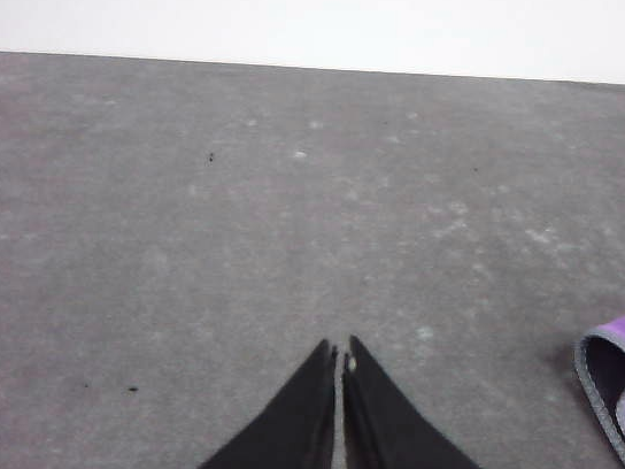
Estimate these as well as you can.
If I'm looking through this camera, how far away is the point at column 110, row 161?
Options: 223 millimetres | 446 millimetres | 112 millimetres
446 millimetres
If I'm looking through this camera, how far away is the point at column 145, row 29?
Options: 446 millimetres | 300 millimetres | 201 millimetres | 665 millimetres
665 millimetres
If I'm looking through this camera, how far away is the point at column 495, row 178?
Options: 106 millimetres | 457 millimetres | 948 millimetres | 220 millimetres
457 millimetres
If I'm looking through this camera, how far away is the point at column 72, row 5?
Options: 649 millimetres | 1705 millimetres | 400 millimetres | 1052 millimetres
649 millimetres
